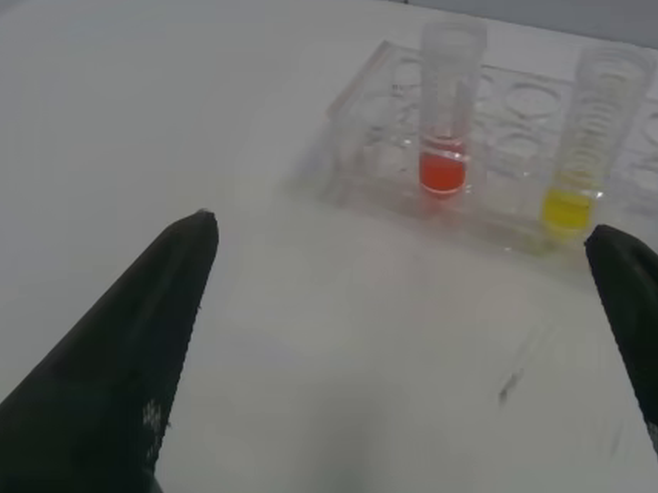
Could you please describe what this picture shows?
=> Two clear tubes, one holding red contents and the other yellow, stand in a transparent rack on a white surface, with dark gripper fingers at the left and right edges.
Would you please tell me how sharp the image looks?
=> The image looks rather soft and slightly blurry.
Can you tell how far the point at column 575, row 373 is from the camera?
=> 24.5 cm.
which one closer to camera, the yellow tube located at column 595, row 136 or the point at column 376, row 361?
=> The yellow tube located at column 595, row 136.
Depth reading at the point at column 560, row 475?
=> 21.7 cm.
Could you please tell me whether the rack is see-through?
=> Yes, the rack is see-through.
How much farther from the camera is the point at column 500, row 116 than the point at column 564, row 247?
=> 8.9 cm.
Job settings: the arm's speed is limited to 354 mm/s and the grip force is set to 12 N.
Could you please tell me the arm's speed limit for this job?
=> 354 mm/s
